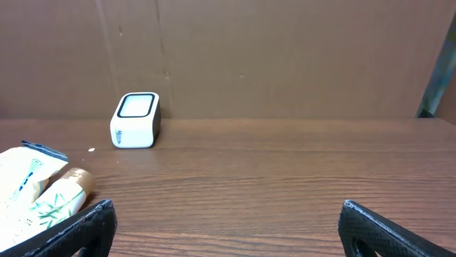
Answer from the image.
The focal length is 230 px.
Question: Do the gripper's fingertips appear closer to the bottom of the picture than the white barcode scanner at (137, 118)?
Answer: yes

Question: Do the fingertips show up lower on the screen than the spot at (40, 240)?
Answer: no

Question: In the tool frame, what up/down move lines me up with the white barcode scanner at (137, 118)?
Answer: down: 11.5 centimeters

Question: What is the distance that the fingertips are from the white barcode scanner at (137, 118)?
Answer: 44.3 centimeters

